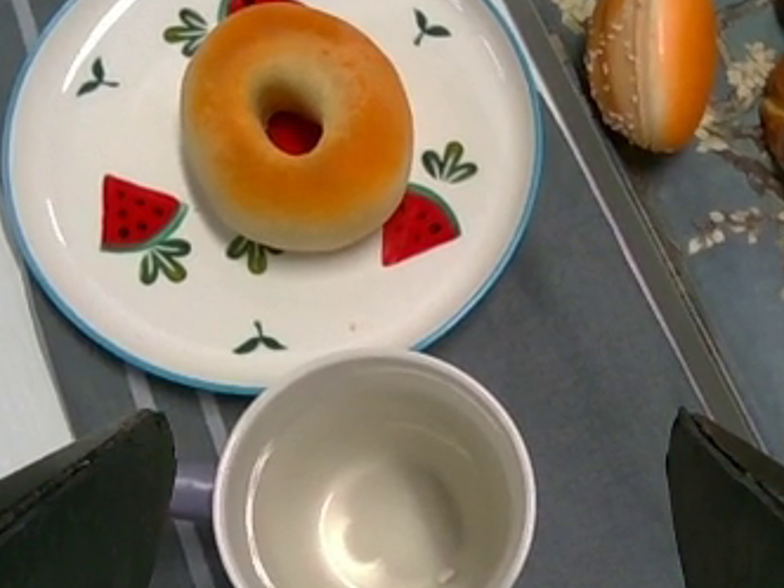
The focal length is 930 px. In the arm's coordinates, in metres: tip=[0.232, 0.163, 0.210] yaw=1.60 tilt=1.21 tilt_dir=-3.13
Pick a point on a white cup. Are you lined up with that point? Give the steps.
White cup: pixel (376, 508)
Spot straight below the gripper: (410, 543)
Error right in the image ≈ -0.013 m
Error up in the image ≈ 0.011 m
Image right, in the arm's axes = (cos(yaw), sin(yaw)) = (cos(1.60), sin(1.60)) = (-0.029, 1.000)
Image up, in the arm's axes = (-sin(yaw), cos(yaw)) = (-1.000, -0.029)
Move = error right × image right + error up × image up = -0.013 × (-0.029, 1.000) + 0.011 × (-1.000, -0.029) = (-0.011, -0.013) m
New position = tip + move = (0.232, 0.163) + (-0.011, -0.013) = (0.221, 0.150) m
Distance to move = √((-0.011)² + (-0.013)²) = 0.017 m
Lined up (within 0.02 m)? 0.017 < 0.02, so yes
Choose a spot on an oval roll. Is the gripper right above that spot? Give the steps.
Oval roll: pixel (652, 43)
Spot straight below the gripper: (410, 543)
Error right in the image ≈ 0.082 m
Error up in the image ≈ 0.174 m
Image right, in the arm's axes = (cos(yaw), sin(yaw)) = (cos(1.60), sin(1.60)) = (-0.029, 1.000)
Image up, in the arm's axes = (-sin(yaw), cos(yaw)) = (-1.000, -0.029)
Move = error right × image right + error up × image up = 0.082 × (-0.029, 1.000) + 0.174 × (-1.000, -0.029) = (-0.176, 0.077) m
New position = tip + move = (0.232, 0.163) + (-0.176, 0.077) = (0.056, 0.240) m
Distance to move = √((-0.176)² + 0.077²) = 0.192 m
Lined up (within 0.02 m)? 0.192 ≥ 0.02, so no
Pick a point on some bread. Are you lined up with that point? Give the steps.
Bread: pixel (296, 123)
Spot straight below the gripper: (410, 543)
Error right in the image ≈ -0.047 m
Error up in the image ≈ 0.152 m
Image right, in the arm's axes = (cos(yaw), sin(yaw)) = (cos(1.60), sin(1.60)) = (-0.029, 1.000)
Image up, in the arm's axes = (-sin(yaw), cos(yaw)) = (-1.000, -0.029)
Move = error right × image right + error up × image up = -0.047 × (-0.029, 1.000) + 0.152 × (-1.000, -0.029) = (-0.151, -0.051) m
New position = tip + move = (0.232, 0.163) + (-0.151, -0.051) = (0.081, 0.112) m
Distance to move = √((-0.151)² + (-0.051)²) = 0.159 m
Lined up (within 0.02 m)? 0.159 ≥ 0.02, so no
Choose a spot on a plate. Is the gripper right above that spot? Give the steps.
Plate: pixel (53, 154)
Spot straight below the gripper: (410, 543)
Error right in the image ≈ -0.143 m
Error up in the image ≈ 0.145 m
Image right, in the arm's axes = (cos(yaw), sin(yaw)) = (cos(1.60), sin(1.60)) = (-0.029, 1.000)
Image up, in the arm's axes = (-sin(yaw), cos(yaw)) = (-1.000, -0.029)
Move = error right × image right + error up × image up = -0.143 × (-0.029, 1.000) + 0.145 × (-1.000, -0.029) = (-0.141, -0.147) m
New position = tip + move = (0.232, 0.163) + (-0.141, -0.147) = (0.091, 0.016) m
Distance to move = √((-0.141)² + (-0.147)²) = 0.204 m
Lined up (within 0.02 m)? 0.204 ≥ 0.02, so no
